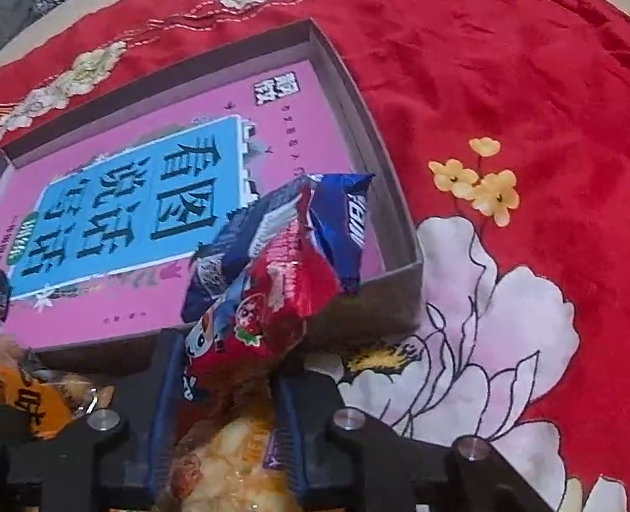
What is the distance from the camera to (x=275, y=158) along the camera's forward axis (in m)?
0.220

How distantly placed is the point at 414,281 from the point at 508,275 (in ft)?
0.152

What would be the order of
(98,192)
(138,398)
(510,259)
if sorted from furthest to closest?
(98,192) > (510,259) > (138,398)

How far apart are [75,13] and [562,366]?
959 mm

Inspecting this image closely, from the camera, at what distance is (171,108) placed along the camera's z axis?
28.7cm

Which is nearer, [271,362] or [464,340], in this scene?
[271,362]

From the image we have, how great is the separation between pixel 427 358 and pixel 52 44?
683 millimetres

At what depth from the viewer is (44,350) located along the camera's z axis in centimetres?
13.3

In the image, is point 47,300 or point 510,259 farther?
point 47,300

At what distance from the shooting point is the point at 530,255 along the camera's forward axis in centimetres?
14.9

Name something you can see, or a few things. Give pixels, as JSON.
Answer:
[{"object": "dark blue foil packet", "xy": [334, 221]}]

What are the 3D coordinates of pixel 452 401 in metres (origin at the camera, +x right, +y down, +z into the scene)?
(0.046, 0.046, 0.124)

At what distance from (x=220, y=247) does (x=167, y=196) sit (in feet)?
0.321

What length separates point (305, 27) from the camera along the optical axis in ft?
0.867

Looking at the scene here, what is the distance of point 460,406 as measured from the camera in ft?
0.400

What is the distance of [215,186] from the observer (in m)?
0.217

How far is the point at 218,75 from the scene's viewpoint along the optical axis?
0.282 meters

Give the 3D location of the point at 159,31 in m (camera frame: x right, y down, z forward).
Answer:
(-0.164, -0.252, 0.389)
